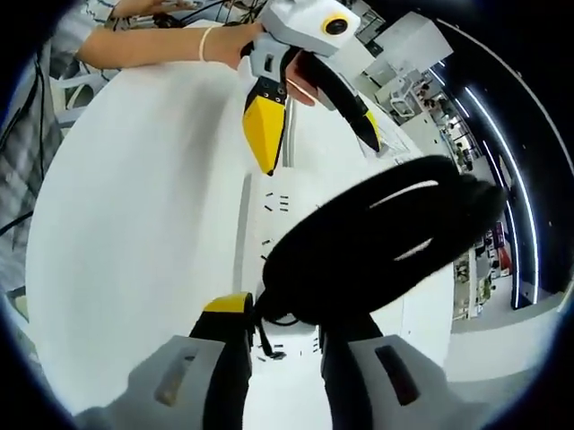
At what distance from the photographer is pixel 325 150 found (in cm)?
28.2

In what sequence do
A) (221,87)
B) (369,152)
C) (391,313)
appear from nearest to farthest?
(221,87), (391,313), (369,152)

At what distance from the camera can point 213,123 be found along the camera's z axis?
7.78 inches

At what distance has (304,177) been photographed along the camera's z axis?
19.9 centimetres

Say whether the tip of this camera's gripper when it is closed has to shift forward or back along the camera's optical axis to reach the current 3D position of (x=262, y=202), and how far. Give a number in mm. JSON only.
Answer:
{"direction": "forward", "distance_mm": 47}

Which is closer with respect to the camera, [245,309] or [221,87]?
[245,309]

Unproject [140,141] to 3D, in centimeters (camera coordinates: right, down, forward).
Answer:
(-15.6, -7.7, 14.6)

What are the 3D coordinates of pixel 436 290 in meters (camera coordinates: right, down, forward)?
(0.453, 0.235, 0.401)

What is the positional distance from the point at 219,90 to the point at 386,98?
3510 millimetres

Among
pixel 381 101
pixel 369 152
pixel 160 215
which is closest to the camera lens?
pixel 160 215

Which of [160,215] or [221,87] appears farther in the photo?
[221,87]

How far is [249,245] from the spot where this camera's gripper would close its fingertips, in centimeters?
6.1

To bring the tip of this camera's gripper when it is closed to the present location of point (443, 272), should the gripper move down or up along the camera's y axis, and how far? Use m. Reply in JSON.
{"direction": "down", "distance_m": 0.157}

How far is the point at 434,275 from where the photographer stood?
40.9cm

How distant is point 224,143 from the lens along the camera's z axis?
0.20 meters

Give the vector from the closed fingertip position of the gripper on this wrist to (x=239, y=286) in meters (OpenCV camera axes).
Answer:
(-0.055, 0.013, 0.035)

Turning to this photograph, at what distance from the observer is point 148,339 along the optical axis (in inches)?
4.06

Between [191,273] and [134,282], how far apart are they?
57 millimetres

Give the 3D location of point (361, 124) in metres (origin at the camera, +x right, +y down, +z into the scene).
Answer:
(0.085, -0.101, 0.185)

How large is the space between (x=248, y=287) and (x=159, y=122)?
202 mm

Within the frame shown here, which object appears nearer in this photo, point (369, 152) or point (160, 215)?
point (160, 215)

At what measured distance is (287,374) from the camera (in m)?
0.15

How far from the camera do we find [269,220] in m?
0.17

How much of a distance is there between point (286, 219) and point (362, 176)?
0.21 metres

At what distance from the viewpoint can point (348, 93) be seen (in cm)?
17.0

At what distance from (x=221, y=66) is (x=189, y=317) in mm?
353

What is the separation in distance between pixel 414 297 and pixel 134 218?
0.50 meters
